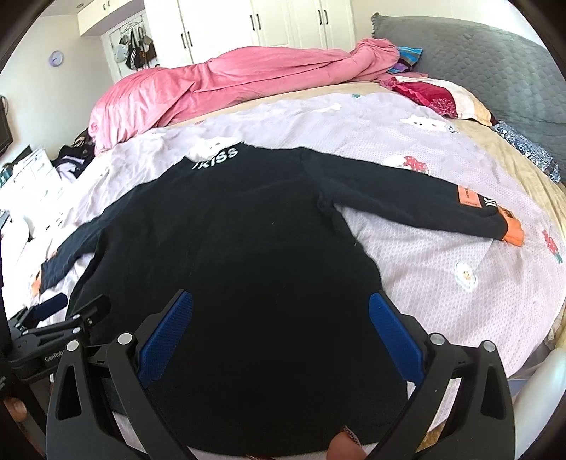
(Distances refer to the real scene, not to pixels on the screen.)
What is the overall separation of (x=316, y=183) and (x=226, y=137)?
32.9 cm

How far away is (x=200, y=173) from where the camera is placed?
1.243 ft

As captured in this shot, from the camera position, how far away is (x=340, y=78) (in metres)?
0.90

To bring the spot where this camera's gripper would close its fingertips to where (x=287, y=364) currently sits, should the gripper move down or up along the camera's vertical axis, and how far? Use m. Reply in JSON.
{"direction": "down", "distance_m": 0.065}

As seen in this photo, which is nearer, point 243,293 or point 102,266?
point 243,293

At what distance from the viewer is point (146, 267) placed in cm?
23.9

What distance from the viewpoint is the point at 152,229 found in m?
0.29

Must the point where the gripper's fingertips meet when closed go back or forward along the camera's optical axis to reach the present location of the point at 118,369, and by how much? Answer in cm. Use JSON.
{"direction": "back", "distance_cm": 8.6}

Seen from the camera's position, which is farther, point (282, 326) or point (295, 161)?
point (295, 161)

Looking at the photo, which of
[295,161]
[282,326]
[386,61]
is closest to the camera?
[282,326]

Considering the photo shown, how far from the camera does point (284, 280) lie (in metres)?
0.20

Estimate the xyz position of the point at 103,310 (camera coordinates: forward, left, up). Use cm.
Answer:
(13.2, 15.5, -6.9)

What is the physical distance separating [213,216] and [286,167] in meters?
0.14

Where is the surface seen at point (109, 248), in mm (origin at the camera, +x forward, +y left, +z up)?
(277, 287, -28)

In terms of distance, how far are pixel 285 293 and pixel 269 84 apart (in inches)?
38.10

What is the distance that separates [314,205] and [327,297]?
13.5 centimetres

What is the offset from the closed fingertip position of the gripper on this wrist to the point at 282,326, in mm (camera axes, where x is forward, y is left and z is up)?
(38, 0, -41)

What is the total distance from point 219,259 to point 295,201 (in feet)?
0.40

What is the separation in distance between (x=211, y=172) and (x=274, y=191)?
149 mm

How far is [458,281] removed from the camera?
160 millimetres

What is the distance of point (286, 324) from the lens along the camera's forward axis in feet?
0.55

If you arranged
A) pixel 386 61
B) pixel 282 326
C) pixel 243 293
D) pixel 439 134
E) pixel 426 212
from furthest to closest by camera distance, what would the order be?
pixel 386 61, pixel 439 134, pixel 426 212, pixel 243 293, pixel 282 326

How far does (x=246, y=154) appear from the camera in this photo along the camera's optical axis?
1.278 ft

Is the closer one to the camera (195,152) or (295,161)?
(295,161)

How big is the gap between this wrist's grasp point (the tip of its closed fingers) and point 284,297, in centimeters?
5.8

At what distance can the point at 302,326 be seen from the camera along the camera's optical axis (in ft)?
0.53

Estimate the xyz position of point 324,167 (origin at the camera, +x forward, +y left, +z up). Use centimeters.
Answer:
(33.1, -6.9, 10.2)
